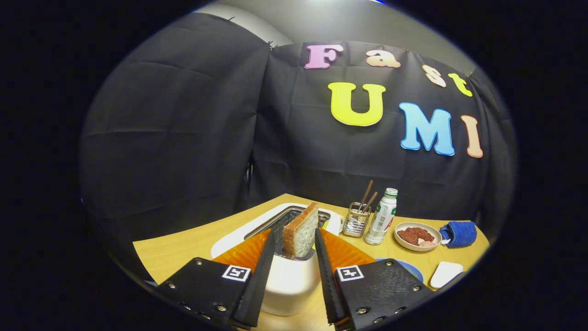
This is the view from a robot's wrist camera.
Relative to the camera, is the white bottle at pixel (382, 216) farther off than pixel (252, 200)? no
Distance between the white bottle at pixel (382, 216) and pixel (401, 129) please
I need it in centimetres. roughly 52.6 centimeters
Which one is deeper in the image, pixel (383, 240) or pixel (387, 96)? pixel (387, 96)
